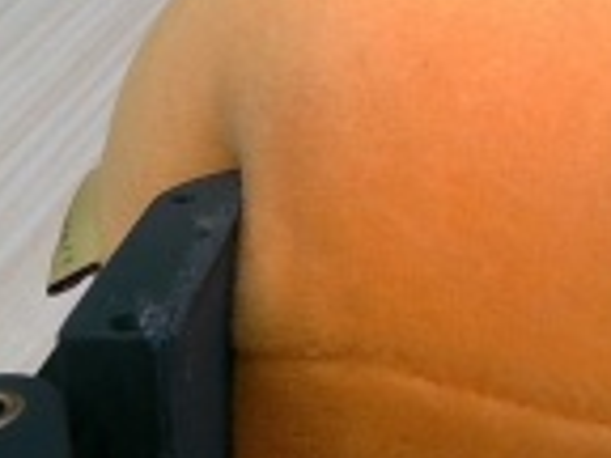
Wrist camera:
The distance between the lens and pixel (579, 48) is 0.079 meters.
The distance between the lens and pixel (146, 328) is 0.068 meters.
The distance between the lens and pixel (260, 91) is 0.087 meters.
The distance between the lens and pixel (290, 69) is 0.085 meters.
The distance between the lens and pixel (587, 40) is 0.079 meters.
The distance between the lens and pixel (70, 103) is 0.245 meters.
